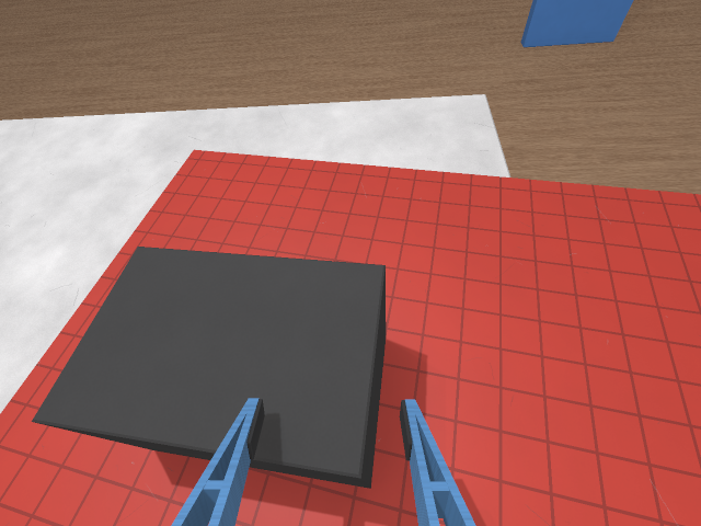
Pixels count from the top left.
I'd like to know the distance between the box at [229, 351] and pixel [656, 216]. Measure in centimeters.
About 28.5 cm, straight-line.
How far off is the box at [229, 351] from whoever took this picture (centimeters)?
About 12.7 cm from the camera.
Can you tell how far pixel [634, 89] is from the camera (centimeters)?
That's 141.3 cm.
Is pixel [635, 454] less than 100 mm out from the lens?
No
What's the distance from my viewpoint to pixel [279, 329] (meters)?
I'd say 0.131 m.
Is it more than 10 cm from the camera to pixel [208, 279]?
Yes
